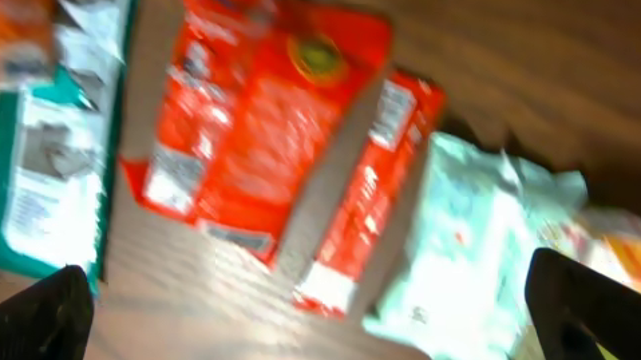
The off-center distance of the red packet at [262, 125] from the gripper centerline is 2 centimetres to the left.
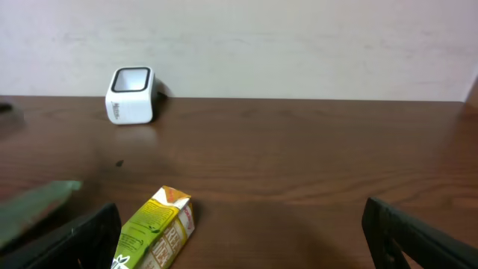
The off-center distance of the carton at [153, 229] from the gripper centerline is 7 centimetres to the left.
